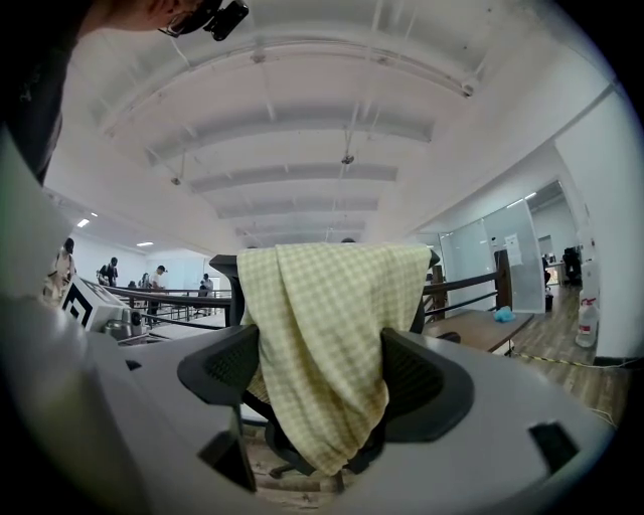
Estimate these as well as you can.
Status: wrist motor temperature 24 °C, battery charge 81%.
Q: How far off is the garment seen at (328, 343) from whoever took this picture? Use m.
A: 0.07 meters
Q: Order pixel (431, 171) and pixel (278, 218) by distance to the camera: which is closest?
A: Pixel (431, 171)
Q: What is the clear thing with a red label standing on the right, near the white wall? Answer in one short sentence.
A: It looks like a large plastic bottle.
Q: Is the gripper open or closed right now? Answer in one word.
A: Open
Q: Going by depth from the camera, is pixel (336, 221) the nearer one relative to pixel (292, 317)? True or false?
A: False
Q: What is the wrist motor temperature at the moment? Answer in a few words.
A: 24 °C
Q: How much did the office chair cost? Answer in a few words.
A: Can't tell from the photo.
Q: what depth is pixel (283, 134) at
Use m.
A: 2.21 meters
